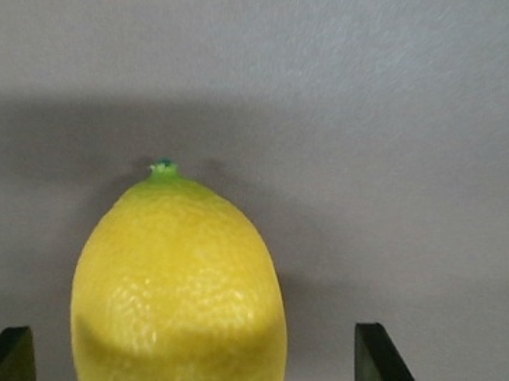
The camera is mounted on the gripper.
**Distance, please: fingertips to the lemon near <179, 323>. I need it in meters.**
0.020

